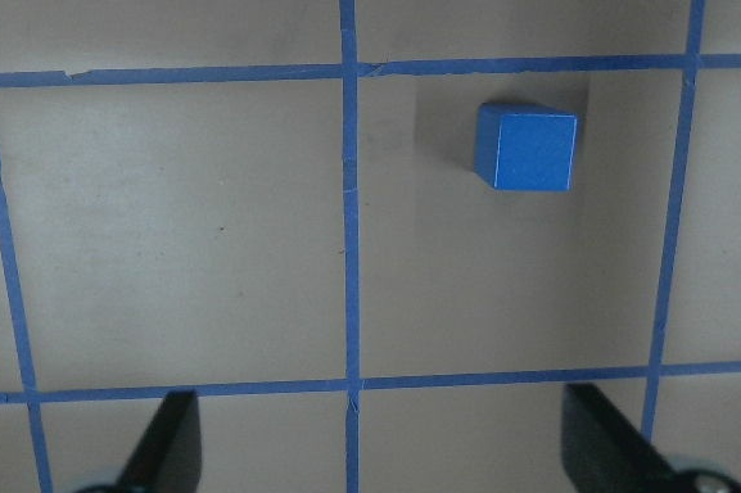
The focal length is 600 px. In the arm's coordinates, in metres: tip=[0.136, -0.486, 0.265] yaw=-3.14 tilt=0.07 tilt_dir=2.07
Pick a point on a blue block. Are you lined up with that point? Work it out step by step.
Blue block: at (525, 140)
Spot straight below the gripper: (337, 201)
Gap right in the image ~ 0.116 m
Gap up in the image ~ 0.045 m
Image right, in the arm's axes = (cos(yaw), sin(yaw)) = (cos(-3.14), sin(-3.14)) = (-1.000, -0.002)
Image up, in the arm's axes = (-sin(yaw), cos(yaw)) = (0.002, -1.000)
Move = gap right * image right + gap up * image up = 0.116 * (-1.000, -0.002) + 0.045 * (0.002, -1.000) = (-0.116, -0.045) m
Goal = tip + move = (0.136, -0.486) + (-0.116, -0.045) = (0.020, -0.531) m
Length of the move = sqrt((-0.116)**2 + (-0.045)**2) = 0.124 m
Lined up (within 0.02 m)? 0.124 >= 0.02, so no
